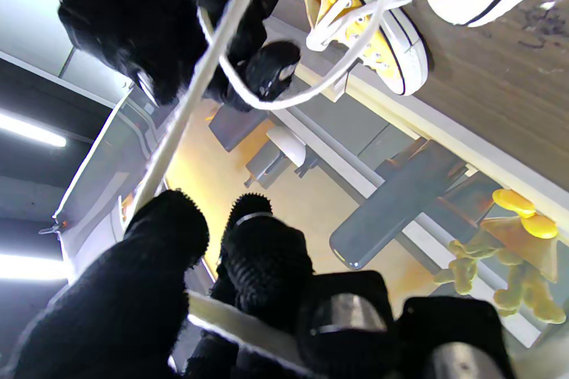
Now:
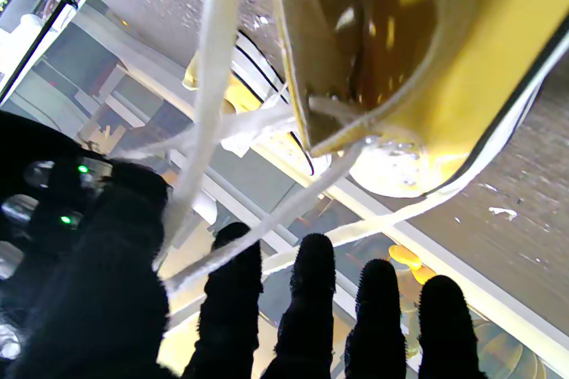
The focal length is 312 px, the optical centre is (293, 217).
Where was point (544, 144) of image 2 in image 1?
out of view
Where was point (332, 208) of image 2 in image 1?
[426, 149]
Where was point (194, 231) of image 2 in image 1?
[281, 174]
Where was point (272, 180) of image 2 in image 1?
[364, 123]
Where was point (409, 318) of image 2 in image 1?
[509, 272]
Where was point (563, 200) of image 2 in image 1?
out of view
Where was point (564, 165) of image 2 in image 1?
out of view
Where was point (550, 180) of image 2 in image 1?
out of view
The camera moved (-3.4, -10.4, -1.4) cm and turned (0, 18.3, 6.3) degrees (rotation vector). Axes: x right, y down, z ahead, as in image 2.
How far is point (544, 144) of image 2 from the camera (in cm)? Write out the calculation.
Match in image 1: out of view, so can't triangulate
Depth ≈ 13.3 cm
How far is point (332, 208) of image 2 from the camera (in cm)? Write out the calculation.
Match in image 1: (426, 149)
Lens distortion: small
With the camera's turn undone = (426, 149) rotated by (0, -18.3, -6.3) degrees = (312, 146)
Parallax in y = 146 − 208 = -62 px
Pixels from centre = 146 − 217 = -71 px
Depth = (focal length × move down − pixels from centre × move ahead) ÷ parallax = (312 × (-10.4) − (-71) × (-1.4)) ÷ (-62) = (-3244.8 − 99.4) ÷ (-62) = -3344.2 ÷ (-62) = 53.9 cm
